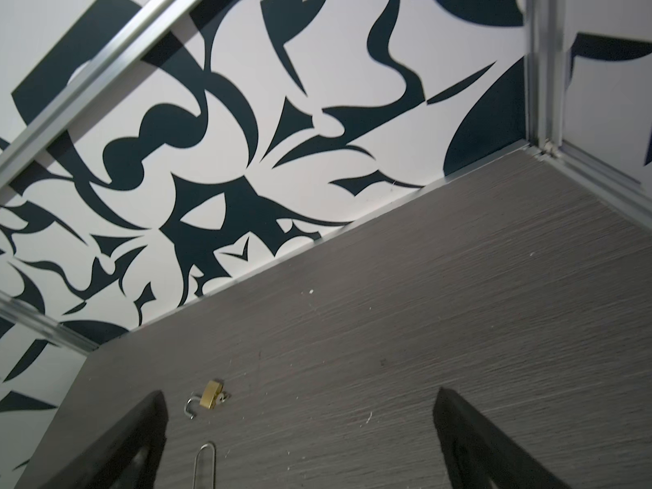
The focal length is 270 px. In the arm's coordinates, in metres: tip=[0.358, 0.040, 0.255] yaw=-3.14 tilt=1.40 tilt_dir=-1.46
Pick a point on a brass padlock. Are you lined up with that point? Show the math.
Brass padlock: at (213, 396)
Spot straight below the gripper: below the image
Offset right in the image ≈ -0.298 m
Offset up in the image ≈ 0.163 m
Image right, in the arm's axes = (cos(yaw), sin(yaw)) = (cos(-3.14), sin(-3.14)) = (-1.000, -0.002)
Image up, in the arm's axes = (-sin(yaw), cos(yaw)) = (0.002, -1.000)
Move = offset right × image right + offset up × image up = -0.298 × (-1.000, -0.002) + 0.163 × (0.002, -1.000) = (0.298, -0.162) m
Target = tip + move = (0.358, 0.040) + (0.298, -0.162) = (0.656, -0.122) m
Distance to move = √(0.298² + (-0.162)²) = 0.339 m
Lined up (within 0.02 m)? 0.339 ≥ 0.02, so no
